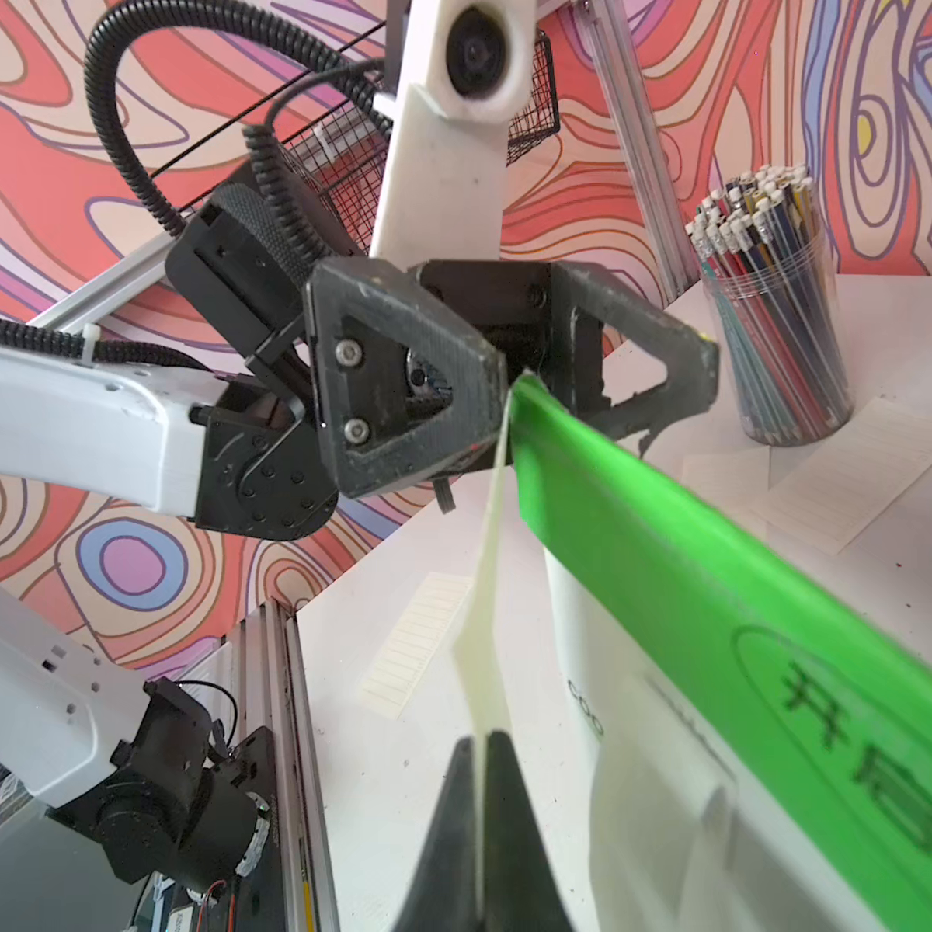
(1) Give me the depth of the lined slip seen at (864, 467). Use a full sentence.
Solution: The lined slip seen at (864, 467) sits 387 mm from the camera.
(2) how far is the lined slip seen at (864, 467) from the pencil jar seen at (765, 250) in real life
Use a full sentence.
Solution: From the pencil jar seen at (765, 250) to the lined slip seen at (864, 467) it is 169 mm.
(3) Tell me the distance between the camera and the pencil jar. Use a full sentence.
Solution: The depth of the pencil jar is 355 mm.
(4) Check the length of the pencil jar. Use a full sentence.
Solution: Judging from the image, the pencil jar is about 191 mm long.
